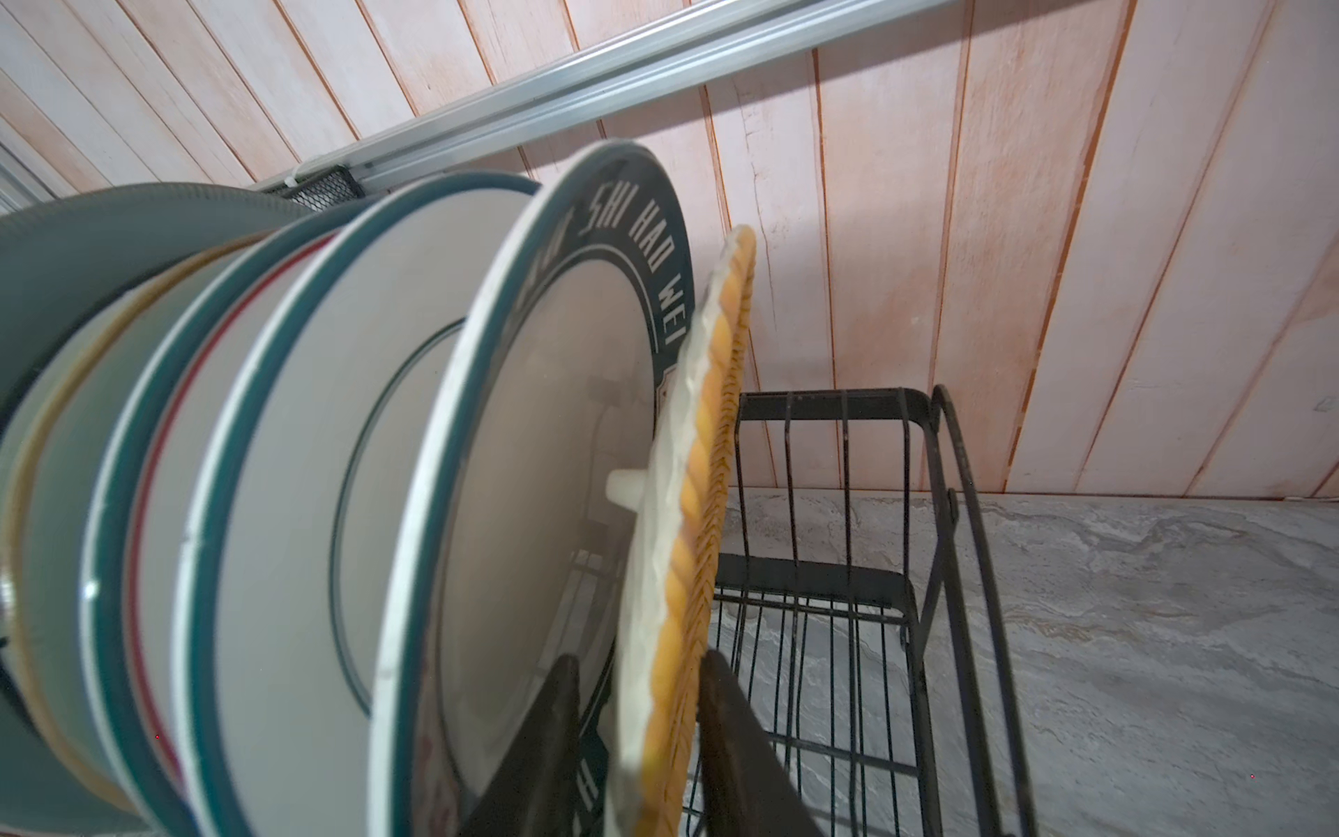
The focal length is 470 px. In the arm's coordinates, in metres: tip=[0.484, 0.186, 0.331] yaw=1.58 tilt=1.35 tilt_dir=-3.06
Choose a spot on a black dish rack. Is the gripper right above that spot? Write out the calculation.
Black dish rack: pixel (792, 608)
Going straight down, the gripper lands at: (631, 677)
Error right in the image ≈ 0.038 m
Error up in the image ≈ 0.156 m
Image right, in the arm's axes = (cos(yaw), sin(yaw)) = (cos(1.58), sin(1.58)) = (-0.009, 1.000)
Image up, in the arm's axes = (-sin(yaw), cos(yaw)) = (-1.000, -0.009)
Move = error right * image right + error up * image up = 0.038 * (-0.009, 1.000) + 0.156 * (-1.000, -0.009) = (-0.156, 0.037) m
New position = tip + move = (0.484, 0.186) + (-0.156, 0.037) = (0.328, 0.223) m
Length of the move = sqrt((-0.156)^2 + 0.037^2) = 0.160 m
Lined up (within 0.02 m)? 0.160 >= 0.02, so no
